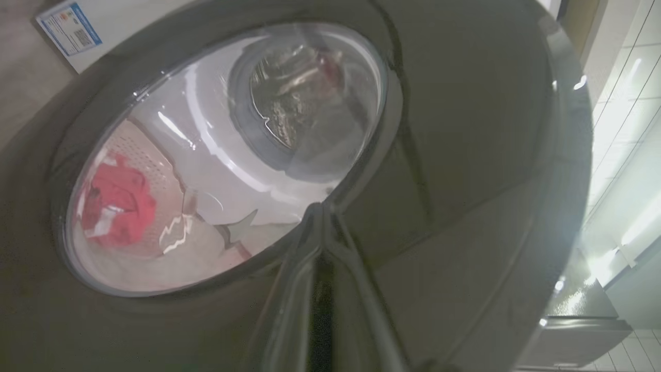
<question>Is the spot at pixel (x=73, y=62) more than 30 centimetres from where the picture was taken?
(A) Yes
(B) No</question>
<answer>(A) Yes</answer>
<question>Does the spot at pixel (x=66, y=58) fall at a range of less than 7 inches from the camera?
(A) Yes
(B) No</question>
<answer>(B) No</answer>
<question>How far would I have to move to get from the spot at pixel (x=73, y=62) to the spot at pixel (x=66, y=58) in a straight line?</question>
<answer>12 millimetres</answer>
